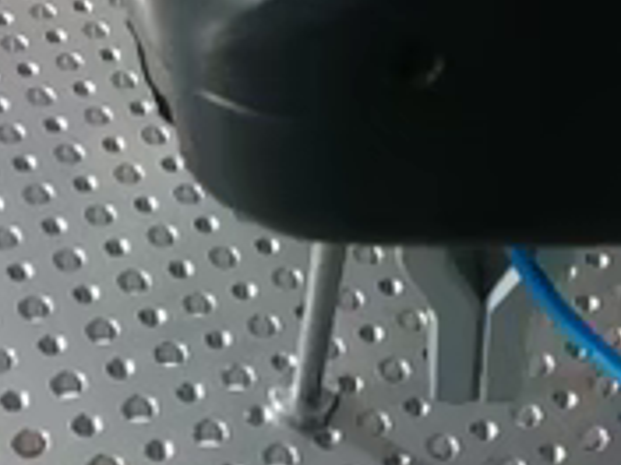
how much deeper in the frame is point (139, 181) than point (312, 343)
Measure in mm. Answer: 74mm
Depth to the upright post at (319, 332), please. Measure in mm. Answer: 270mm
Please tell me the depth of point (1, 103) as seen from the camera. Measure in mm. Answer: 366mm
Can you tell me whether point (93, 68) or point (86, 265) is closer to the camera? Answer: Point (86, 265)
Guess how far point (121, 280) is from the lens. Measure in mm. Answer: 320mm
